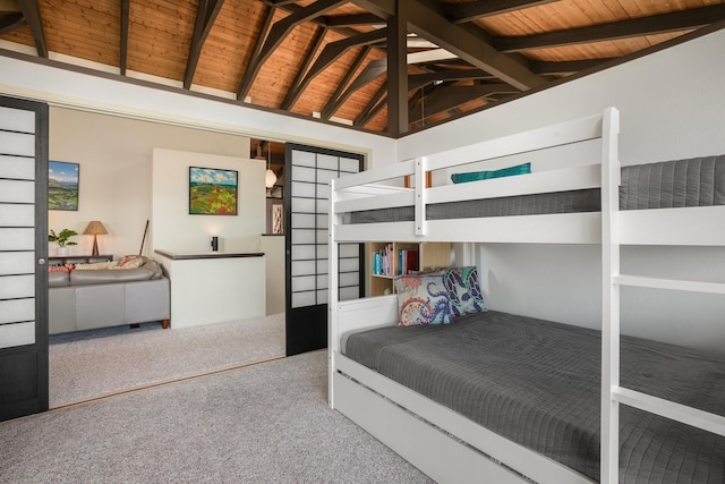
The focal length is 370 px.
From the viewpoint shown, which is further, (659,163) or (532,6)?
(532,6)

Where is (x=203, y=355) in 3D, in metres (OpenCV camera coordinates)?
(-1.44, 1.03, 3.34)

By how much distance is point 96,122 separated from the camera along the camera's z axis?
628cm

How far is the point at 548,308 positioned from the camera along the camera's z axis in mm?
2561

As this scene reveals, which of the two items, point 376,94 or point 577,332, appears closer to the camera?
point 577,332

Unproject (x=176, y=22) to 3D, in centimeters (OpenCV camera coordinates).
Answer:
(-236, -278, 466)

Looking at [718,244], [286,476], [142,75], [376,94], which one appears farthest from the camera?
[376,94]

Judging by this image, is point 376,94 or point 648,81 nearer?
point 648,81

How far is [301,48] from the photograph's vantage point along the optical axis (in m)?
5.39

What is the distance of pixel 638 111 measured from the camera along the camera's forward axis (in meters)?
2.04

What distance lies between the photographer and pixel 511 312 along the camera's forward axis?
2783mm

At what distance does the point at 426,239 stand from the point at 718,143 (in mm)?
1499

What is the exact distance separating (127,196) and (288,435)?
6.30m

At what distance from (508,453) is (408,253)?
2.04 m

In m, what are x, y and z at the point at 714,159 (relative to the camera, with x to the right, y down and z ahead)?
(0.89, -0.21, 0.93)

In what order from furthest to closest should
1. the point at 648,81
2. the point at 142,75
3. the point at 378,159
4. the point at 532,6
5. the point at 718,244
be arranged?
the point at 142,75 > the point at 378,159 > the point at 532,6 > the point at 648,81 > the point at 718,244

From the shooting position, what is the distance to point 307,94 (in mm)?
6406

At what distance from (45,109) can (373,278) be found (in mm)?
2733

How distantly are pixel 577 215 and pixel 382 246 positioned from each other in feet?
8.34

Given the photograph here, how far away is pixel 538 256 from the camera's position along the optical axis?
8.56 feet

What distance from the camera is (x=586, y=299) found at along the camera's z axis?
235cm

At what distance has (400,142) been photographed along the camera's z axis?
379 centimetres

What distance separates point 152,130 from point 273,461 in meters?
6.46
